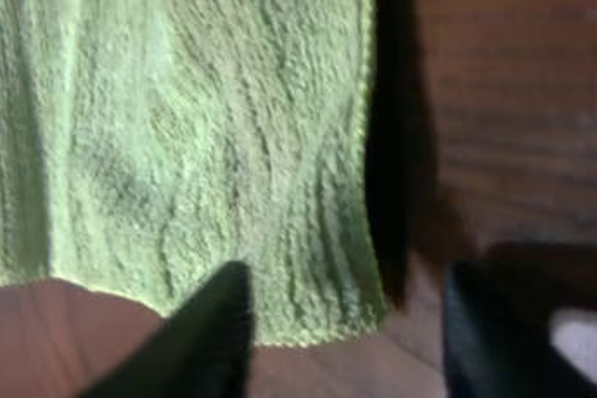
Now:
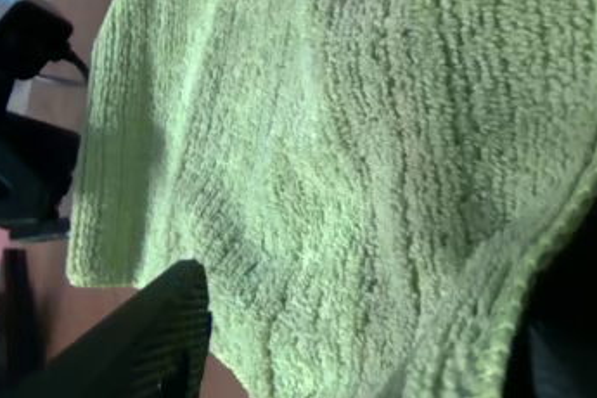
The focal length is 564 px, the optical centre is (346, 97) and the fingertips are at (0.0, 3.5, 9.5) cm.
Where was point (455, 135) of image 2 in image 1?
[265, 17]
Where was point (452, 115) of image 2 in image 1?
[259, 1]
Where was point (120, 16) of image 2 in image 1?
out of view
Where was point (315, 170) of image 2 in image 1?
[179, 90]
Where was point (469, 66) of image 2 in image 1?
out of view
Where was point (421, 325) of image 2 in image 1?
[274, 177]
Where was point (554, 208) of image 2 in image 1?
[350, 49]
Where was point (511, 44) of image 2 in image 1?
out of view
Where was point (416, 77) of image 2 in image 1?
out of view
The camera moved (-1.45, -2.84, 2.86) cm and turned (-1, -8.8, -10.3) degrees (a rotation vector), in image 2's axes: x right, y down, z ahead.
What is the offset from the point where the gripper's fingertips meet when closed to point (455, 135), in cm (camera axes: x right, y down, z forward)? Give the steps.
Same point in image 1: (265, 17)
Lens distortion: small
Without the rotation = (265, 17) rotated by (1, 8.8, 10.3) degrees = (368, 2)
Parallax in y = 2 − 135 = -133 px
Pixels from centre = 2 − 97 = -95 px
Depth = (focal length × move down − pixels from centre × move ahead) ÷ parallax = (564 × (-2.84) − (-95) × 2.86) ÷ (-133) = (-1601.76 − (-271.7)) ÷ (-133) = -1330.06 ÷ (-133) = 10.0 cm
Right of the camera = (x − centre x) × depth ÷ focal length = (455 − 346) × 10.0 ÷ 564 = 1.9 cm
Down from the camera = (y − centre y) × depth ÷ focal length = (135 − 97) × 10.0 ÷ 564 = 0.7 cm
Offset = (right, down, depth) − fingertips = (1.9, 0.7, 10.0) − (0.0, 3.5, 9.5) = (1.9, -2.8, 0.5) cm
If I closed now, would that point be between the fingertips? no
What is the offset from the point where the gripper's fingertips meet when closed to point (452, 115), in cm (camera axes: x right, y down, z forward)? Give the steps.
Same point in image 1: (259, 1)
Lens distortion: small
Without the rotation = (259, 1) rotated by (1, 8.8, 10.3) degrees = (365, -14)
Parallax in y = -14 − 115 = -129 px
Pixels from centre = -14 − 97 = -111 px
Depth = (focal length × move down − pixels from centre × move ahead) ÷ parallax = (564 × (-2.84) − (-111) × 2.86) ÷ (-129) = (-1601.76 − (-317.46)) ÷ (-129) = -1284.3 ÷ (-129) = 10.0 cm
Right of the camera = (x − centre x) × depth ÷ focal length = (452 − 346) × 10.0 ÷ 564 = 1.9 cm
Down from the camera = (y − centre y) × depth ÷ focal length = (115 − 97) × 10.0 ÷ 564 = 0.3 cm
Offset = (right, down, depth) − fingertips = (1.9, 0.3, 10.0) − (0.0, 3.5, 9.5) = (1.9, -3.2, 0.5) cm
If I closed now, would that point be between the fingertips? no
